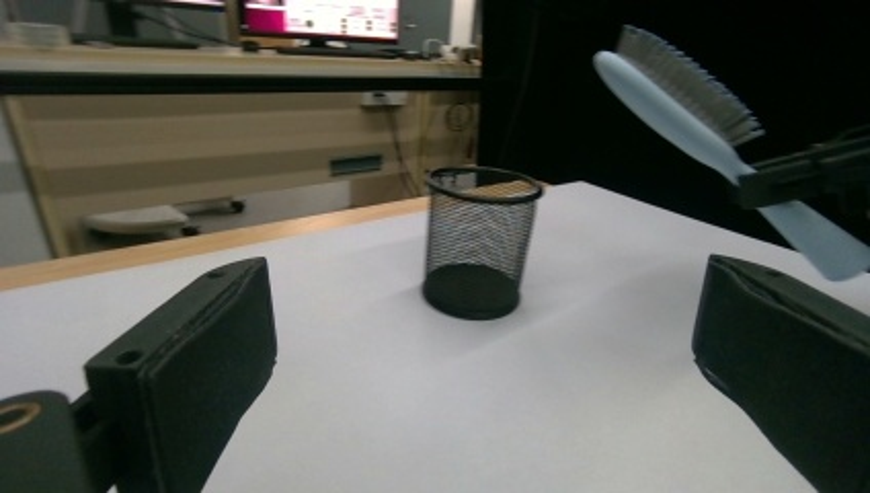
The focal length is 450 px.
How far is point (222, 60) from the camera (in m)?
1.226
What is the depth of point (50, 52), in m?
1.031
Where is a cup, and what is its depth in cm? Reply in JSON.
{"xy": [481, 198], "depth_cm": 29.7}
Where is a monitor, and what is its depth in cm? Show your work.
Pixel: (275, 23)
Opposite edges: (230, 23), (397, 23)
Size in the image = 397 - 230 = 167 px
Real size ~ 62.0 cm
Distance = focal length * real size / size in the image = 450 * 62.0 / 167 = 167.1 cm
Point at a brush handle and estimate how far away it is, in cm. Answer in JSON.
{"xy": [836, 251], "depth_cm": 29.6}
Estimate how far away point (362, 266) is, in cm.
40.9
